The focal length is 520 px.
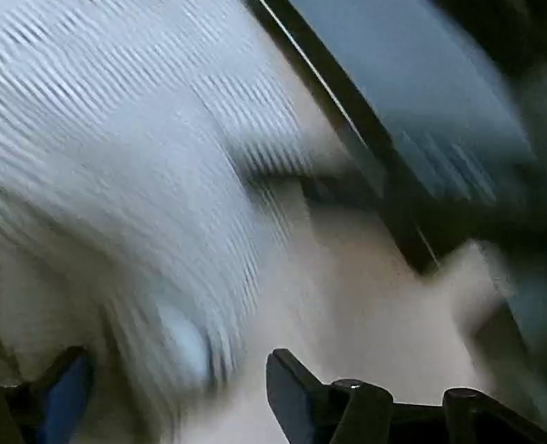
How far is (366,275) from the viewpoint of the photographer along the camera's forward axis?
0.312 m

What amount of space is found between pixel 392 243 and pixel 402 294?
1.83 inches

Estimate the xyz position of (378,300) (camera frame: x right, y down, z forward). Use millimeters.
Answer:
(63, 46, 305)

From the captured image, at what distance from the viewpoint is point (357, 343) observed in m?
0.269

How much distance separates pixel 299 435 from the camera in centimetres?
10.4

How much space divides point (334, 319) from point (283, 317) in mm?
38

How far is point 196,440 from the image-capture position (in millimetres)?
166

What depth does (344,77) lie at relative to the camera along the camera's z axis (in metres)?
0.391

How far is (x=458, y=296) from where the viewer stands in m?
0.377

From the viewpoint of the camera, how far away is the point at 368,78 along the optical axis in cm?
37.9

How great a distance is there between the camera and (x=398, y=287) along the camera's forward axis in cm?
33.0

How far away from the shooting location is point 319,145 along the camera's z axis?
38.2cm

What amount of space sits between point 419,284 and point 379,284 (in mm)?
48

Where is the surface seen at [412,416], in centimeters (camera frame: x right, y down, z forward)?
(2.7, 3.6, 9.1)

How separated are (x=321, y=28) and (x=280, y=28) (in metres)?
0.061

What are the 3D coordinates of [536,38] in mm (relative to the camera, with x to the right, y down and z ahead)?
(186, -124, 311)
